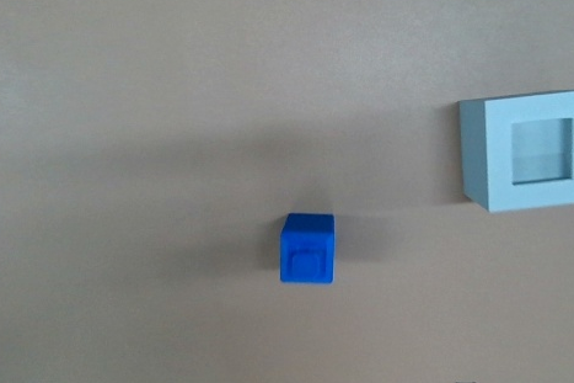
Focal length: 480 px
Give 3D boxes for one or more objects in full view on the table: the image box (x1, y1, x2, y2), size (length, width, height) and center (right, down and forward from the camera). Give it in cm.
1. blue cube: [280, 213, 336, 284], [4.7, 4.3, 7.9], [2.1, 4.6, 42.7] cm

